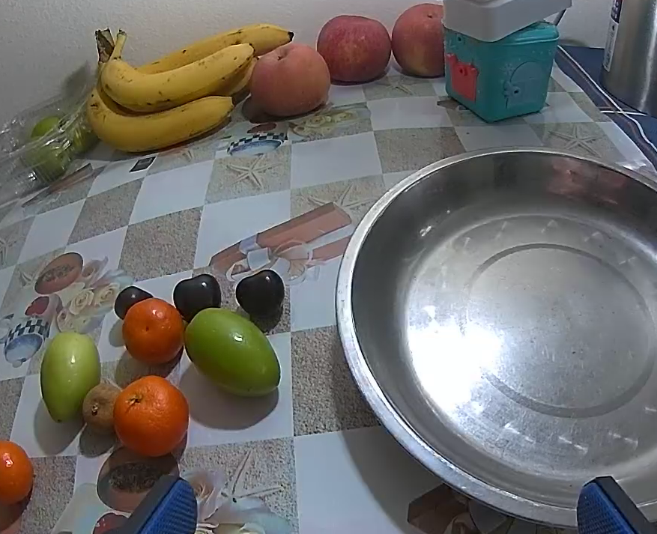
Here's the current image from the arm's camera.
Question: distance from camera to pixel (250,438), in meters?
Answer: Roughly 0.207 meters

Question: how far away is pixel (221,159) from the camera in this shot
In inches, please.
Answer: Roughly 14.5 inches

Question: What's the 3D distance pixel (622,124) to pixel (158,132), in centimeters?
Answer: Roughly 41.9 centimeters

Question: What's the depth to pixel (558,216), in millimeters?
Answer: Roughly 267 millimeters

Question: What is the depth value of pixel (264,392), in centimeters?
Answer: Roughly 20.9 centimeters

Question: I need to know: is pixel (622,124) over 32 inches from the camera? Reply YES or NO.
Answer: NO

